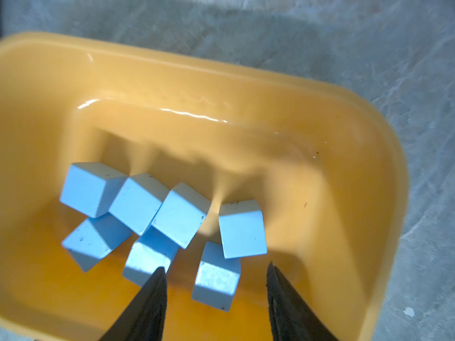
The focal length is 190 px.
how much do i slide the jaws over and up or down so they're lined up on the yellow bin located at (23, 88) 13.5cm left / 7.5cm up
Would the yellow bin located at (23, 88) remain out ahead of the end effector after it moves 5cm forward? yes
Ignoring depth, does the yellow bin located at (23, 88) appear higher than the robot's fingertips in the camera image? yes
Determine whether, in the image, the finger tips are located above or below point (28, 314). above
